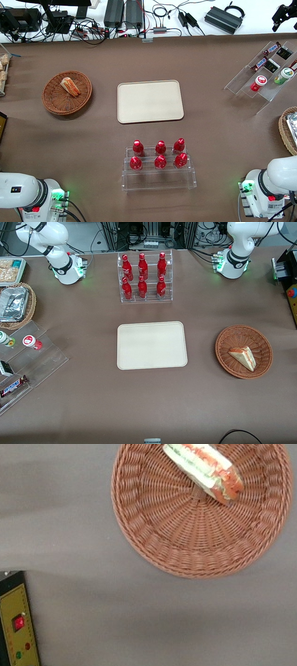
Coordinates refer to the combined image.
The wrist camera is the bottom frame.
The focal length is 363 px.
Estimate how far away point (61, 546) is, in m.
0.675
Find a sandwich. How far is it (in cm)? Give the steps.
Position in the image: (205, 464)
Edge pixels: (190, 477), (215, 449)
Size in the image = √((215 − 190)² + (477 − 449)²) = 38 px
Actual size ≈ 5.3 cm
Depth = focal length × actual size ÷ size in the image = 363 × 5.3 ÷ 38 = 50.6 cm
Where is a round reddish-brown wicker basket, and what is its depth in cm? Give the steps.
Position in the image: (169, 529)
Edge pixels: (111, 485), (291, 485)
Size in the image = 291 − 111 = 180 px
Actual size ≈ 29.0 cm
Depth = focal length × actual size ÷ size in the image = 363 × 29.0 ÷ 180 = 58.5 cm
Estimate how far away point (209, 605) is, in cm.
69.8
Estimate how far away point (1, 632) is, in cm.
59.9
